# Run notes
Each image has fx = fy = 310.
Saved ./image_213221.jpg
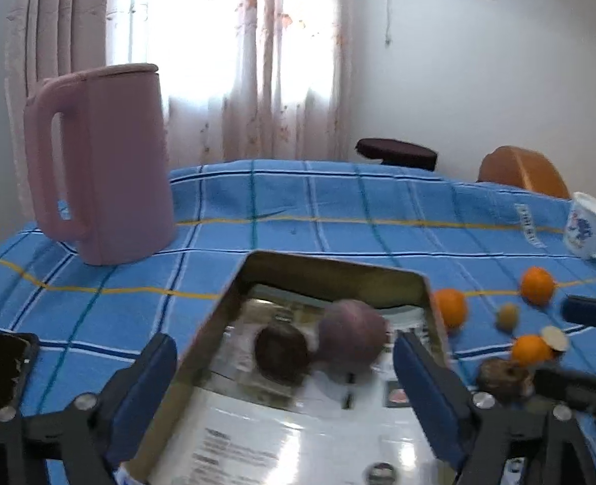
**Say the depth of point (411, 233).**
0.402 m

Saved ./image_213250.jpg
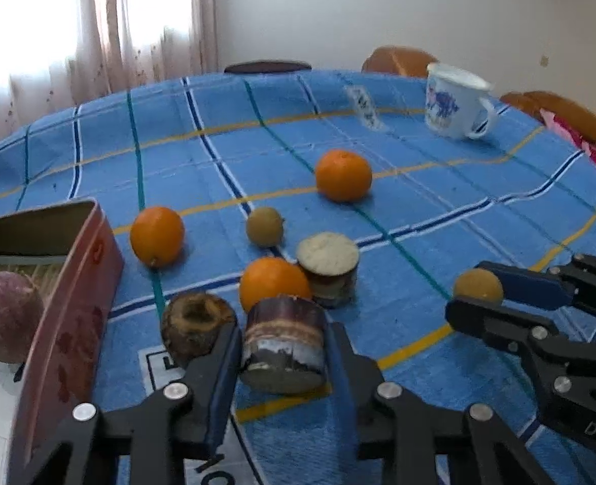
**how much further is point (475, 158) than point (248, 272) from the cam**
0.201 m

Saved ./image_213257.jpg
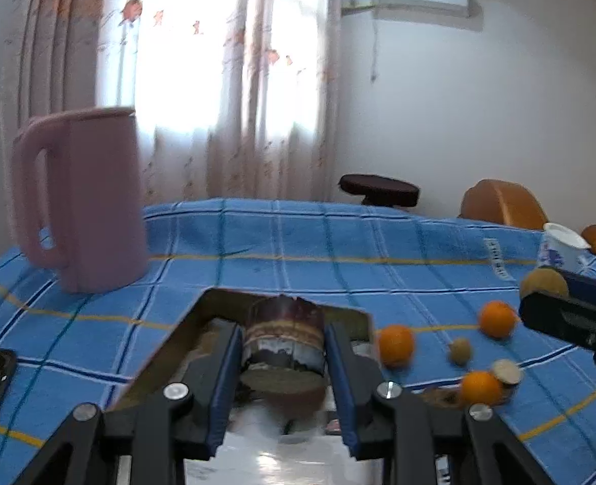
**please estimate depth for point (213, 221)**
0.449 m

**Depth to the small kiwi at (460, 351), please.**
0.251 m

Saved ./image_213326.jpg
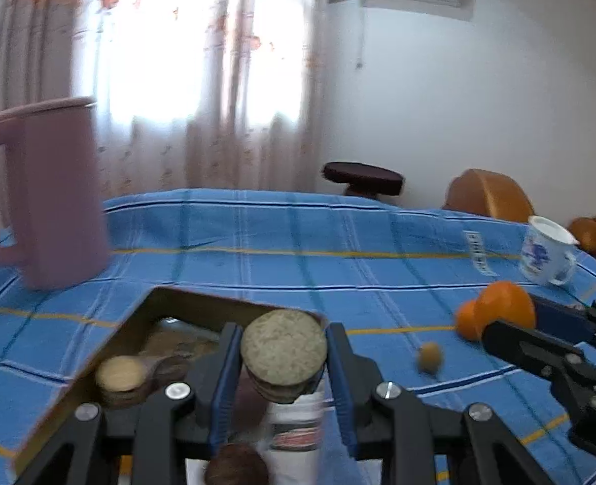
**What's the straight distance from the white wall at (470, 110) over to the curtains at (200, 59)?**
2.055 m

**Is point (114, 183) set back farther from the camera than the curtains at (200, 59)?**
nope

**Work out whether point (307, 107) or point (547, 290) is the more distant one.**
point (307, 107)

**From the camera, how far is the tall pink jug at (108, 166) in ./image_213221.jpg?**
0.265 m

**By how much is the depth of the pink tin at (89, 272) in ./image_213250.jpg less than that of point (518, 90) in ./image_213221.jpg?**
1.657 m

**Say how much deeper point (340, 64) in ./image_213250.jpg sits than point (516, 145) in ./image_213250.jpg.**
1.796 m

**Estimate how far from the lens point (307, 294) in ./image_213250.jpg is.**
0.146 m

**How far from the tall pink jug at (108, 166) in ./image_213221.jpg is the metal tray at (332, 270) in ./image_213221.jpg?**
0.240 m

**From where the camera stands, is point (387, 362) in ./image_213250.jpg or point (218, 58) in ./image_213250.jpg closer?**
point (387, 362) in ./image_213250.jpg

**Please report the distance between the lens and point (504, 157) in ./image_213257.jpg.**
2.078 m

